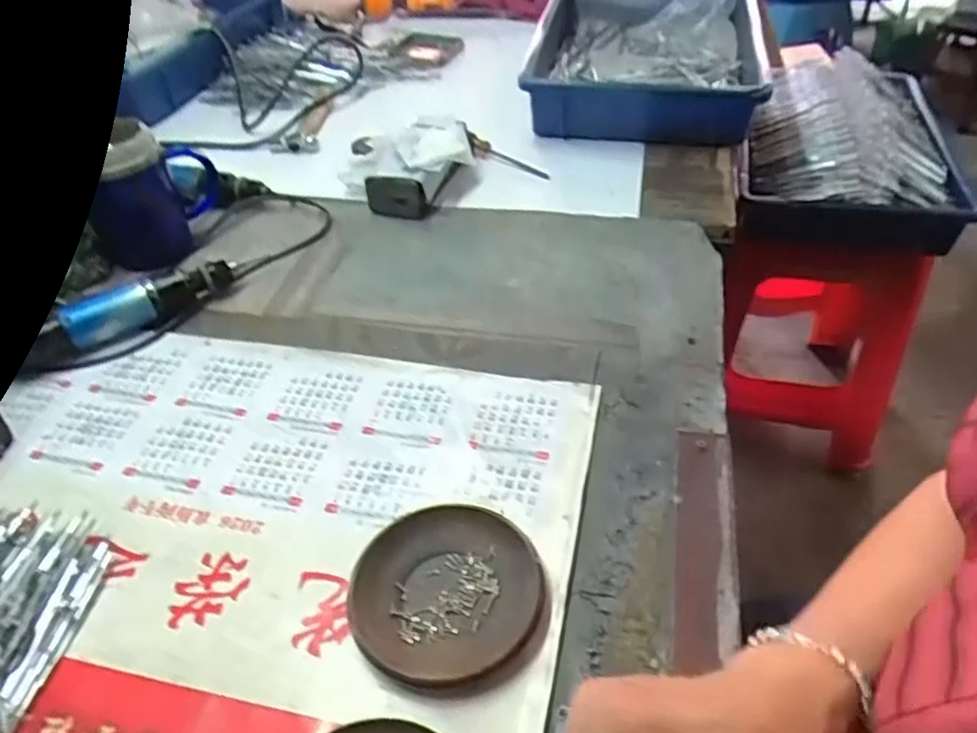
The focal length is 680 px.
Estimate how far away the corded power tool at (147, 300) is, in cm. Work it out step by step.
Edge pixels: (60, 326), (238, 266)
Actual span parallel to the image plane: about 17.1 cm
Span in pixels = sqrt((238 - 60)^2 + (326 - 266)^2) = 188 px
Distance = focal length * actual span / span in pixels = 680 * 17.1 / 188 = 61.9 cm
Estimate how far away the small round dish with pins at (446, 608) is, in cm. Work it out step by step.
Edge pixels: (347, 596), (545, 596)
Actual span parallel to the image plane: about 12.0 cm
Span in pixels = 545 - 347 = 198 px
Distance = focal length * actual span / span in pixels = 680 * 12.0 / 198 = 41.2 cm
